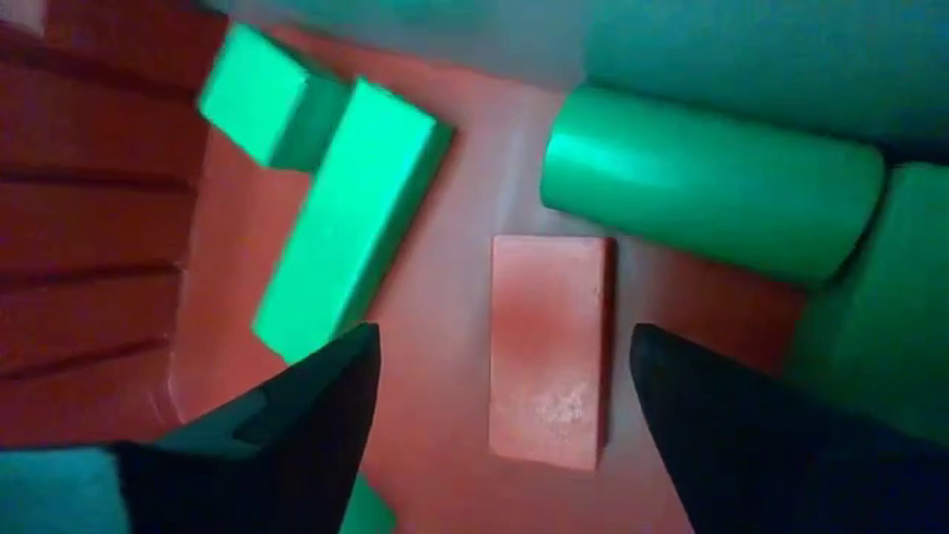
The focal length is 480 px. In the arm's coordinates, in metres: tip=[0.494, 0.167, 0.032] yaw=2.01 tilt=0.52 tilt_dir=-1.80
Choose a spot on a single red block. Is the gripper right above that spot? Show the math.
Single red block: at (552, 352)
Where the gripper would land: (537, 336)
Gap right in the image ≈ 0.004 m
Gap up in the image ≈ -0.004 m
Image right, in the arm's axes = (cos(yaw), sin(yaw)) = (cos(2.01), sin(2.01)) = (-0.425, 0.905)
Image up, in the arm's axes = (-sin(yaw), cos(yaw)) = (-0.905, -0.425)
Move = gap right * image right + gap up * image up = 0.004 * (-0.425, 0.905) + (-0.004) * (-0.905, -0.425) = (0.002, 0.005) m
Goal = tip + move = (0.494, 0.167) + (0.002, 0.005) = (0.496, 0.172) m
Distance to move = sqrt(0.002^2 + 0.005^2) = 0.005 m
Lined up (within 0.02 m)? 0.005 < 0.02, so yes
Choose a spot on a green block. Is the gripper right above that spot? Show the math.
Green block: at (352, 218)
Where the gripper would land: (537, 336)
Gap right in the image ≈ -0.058 m
Gap up in the image ≈ 0.030 m
Image right, in the arm's axes = (cos(yaw), sin(yaw)) = (cos(2.01), sin(2.01)) = (-0.425, 0.905)
Image up, in the arm's axes = (-sin(yaw), cos(yaw)) = (-0.905, -0.425)
Move = gap right * image right + gap up * image up = -0.058 * (-0.425, 0.905) + 0.030 * (-0.905, -0.425) = (-0.002, -0.065) m
Goal = tip + move = (0.494, 0.167) + (-0.002, -0.065) = (0.492, 0.102) m
Distance to move = sqrt((-0.002)^2 + (-0.065)^2) = 0.065 m
Lined up (within 0.02 m)? 0.065 >= 0.02, so no
